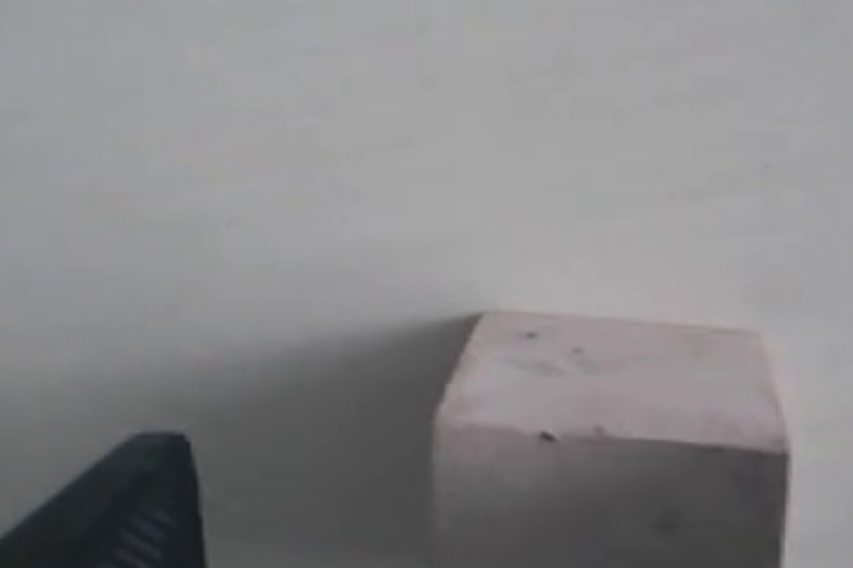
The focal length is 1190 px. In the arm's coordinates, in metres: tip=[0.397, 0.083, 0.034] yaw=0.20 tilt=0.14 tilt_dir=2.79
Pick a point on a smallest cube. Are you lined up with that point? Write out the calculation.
Smallest cube: pixel (605, 532)
Where the gripper would land: (554, 446)
Gap right in the image ≈ 0.006 m
Gap up in the image ≈ -0.009 m
Image right, in the arm's axes = (cos(yaw), sin(yaw)) = (cos(0.20), sin(0.20)) = (0.980, 0.199)
Image up, in the arm's axes = (-sin(yaw), cos(yaw)) = (-0.199, 0.980)
Move = gap right * image right + gap up * image up = 0.006 * (0.980, 0.199) + (-0.009) * (-0.199, 0.980) = (0.008, -0.008) m
New position = tip + move = (0.397, 0.083) + (0.008, -0.008) = (0.405, 0.075) m
Length of the move = sqrt(0.008^2 + (-0.008)^2) = 0.011 m
Lined up (within 0.02 m)? 0.011 < 0.02, so yes
